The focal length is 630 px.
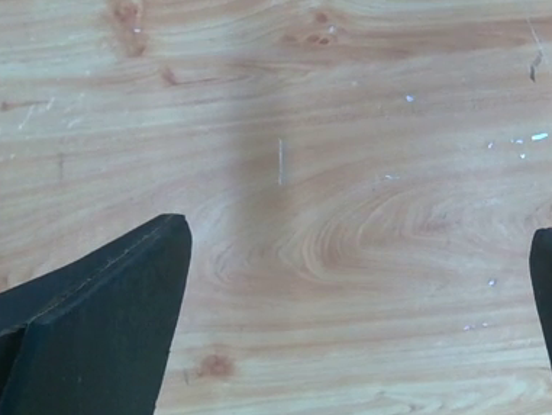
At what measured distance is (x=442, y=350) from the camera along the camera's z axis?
316mm

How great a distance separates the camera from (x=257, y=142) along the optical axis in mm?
306

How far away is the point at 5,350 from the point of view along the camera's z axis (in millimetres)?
82

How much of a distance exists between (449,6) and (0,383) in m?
0.28

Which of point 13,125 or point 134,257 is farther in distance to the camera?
point 13,125

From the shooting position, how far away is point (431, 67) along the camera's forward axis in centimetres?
30.1

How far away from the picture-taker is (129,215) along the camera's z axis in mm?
311

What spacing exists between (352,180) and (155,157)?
95 mm

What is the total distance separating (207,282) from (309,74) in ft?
0.37

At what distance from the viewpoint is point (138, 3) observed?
30.0cm

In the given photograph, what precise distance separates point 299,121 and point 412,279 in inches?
3.82

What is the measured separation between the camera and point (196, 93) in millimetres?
304

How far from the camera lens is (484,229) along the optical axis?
30.9 cm

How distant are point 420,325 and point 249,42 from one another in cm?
16.4

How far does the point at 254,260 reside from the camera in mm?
312

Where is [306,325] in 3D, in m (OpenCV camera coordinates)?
(0.016, 0.058, 0.316)

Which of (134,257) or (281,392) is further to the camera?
(281,392)

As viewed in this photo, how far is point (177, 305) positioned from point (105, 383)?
0.04 meters

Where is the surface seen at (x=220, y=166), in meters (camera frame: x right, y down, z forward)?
(-0.026, -0.020, 0.308)

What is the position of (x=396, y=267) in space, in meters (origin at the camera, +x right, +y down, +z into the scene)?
(0.061, 0.030, 0.312)
